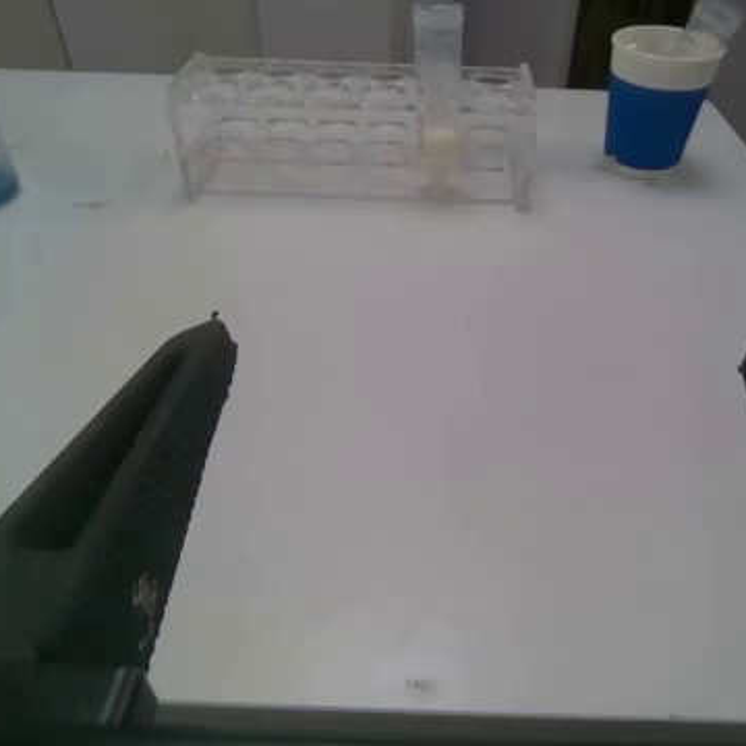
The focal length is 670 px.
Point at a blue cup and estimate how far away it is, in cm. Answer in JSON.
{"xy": [660, 81], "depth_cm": 45.4}
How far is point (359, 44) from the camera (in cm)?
109.2
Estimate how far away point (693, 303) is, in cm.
38.8
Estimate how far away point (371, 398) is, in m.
0.322
